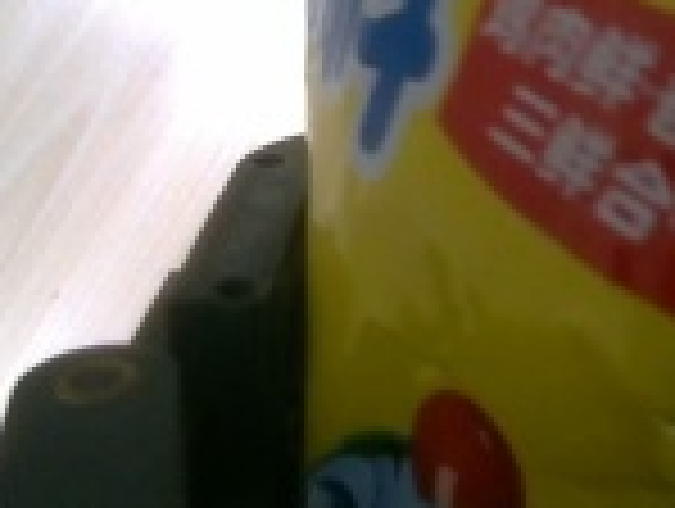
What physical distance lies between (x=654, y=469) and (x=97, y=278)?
0.925 feet

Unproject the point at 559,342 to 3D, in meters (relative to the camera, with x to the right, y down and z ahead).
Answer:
(0.014, 0.006, 0.062)

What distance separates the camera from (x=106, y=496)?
0.069 meters

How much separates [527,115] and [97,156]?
246mm

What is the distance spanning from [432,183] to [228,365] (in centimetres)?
2.9

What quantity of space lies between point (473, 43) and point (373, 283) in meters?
0.021

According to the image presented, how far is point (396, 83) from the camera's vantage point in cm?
6.7

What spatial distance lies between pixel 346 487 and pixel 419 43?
36mm

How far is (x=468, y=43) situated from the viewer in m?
0.061

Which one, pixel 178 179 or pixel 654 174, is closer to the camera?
pixel 654 174

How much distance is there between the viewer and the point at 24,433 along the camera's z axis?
75 mm

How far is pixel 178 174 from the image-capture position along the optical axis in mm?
326

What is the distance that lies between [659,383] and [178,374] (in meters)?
0.040

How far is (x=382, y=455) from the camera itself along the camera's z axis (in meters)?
0.076

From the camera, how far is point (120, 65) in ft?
0.896

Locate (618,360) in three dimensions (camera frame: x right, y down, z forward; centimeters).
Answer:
(1.7, 0.6, 6.0)

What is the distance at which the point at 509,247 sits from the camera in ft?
0.206

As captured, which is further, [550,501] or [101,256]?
[101,256]

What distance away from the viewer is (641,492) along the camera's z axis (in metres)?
0.063

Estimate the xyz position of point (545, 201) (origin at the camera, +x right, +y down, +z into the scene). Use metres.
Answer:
(0.013, -0.003, 0.060)

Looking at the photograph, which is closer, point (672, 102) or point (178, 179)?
point (672, 102)
